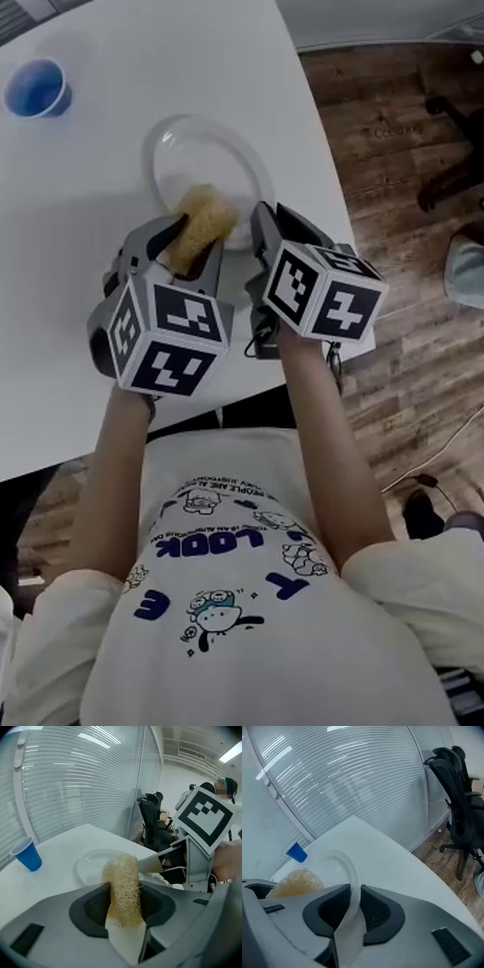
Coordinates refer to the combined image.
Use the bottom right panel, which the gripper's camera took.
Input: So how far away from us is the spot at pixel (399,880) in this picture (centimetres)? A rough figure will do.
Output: Maybe 10 centimetres.
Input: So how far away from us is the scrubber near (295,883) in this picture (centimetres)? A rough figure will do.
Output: Maybe 7 centimetres.
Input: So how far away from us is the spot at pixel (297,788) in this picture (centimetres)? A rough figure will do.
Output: Maybe 25 centimetres.
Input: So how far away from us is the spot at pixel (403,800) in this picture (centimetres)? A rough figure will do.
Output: Maybe 52 centimetres.
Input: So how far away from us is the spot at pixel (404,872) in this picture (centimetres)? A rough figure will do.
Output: Maybe 10 centimetres.
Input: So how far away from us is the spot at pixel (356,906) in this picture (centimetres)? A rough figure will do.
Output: Maybe 10 centimetres.
